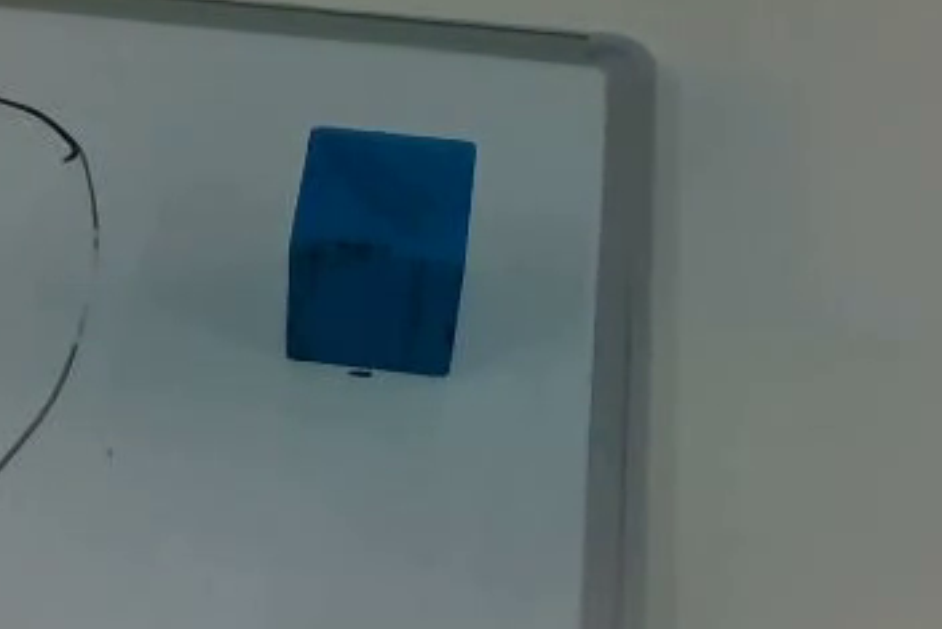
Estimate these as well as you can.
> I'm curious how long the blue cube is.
7.1 centimetres.
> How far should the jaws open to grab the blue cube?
4.8 centimetres.
